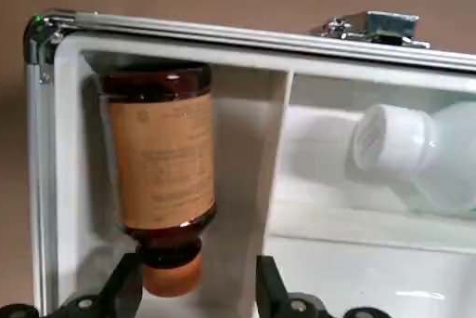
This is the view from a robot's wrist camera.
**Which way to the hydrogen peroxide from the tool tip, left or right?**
right

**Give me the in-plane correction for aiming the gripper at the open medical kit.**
left by 2.2 inches, up by 2.0 inches

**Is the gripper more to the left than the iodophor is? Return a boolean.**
false

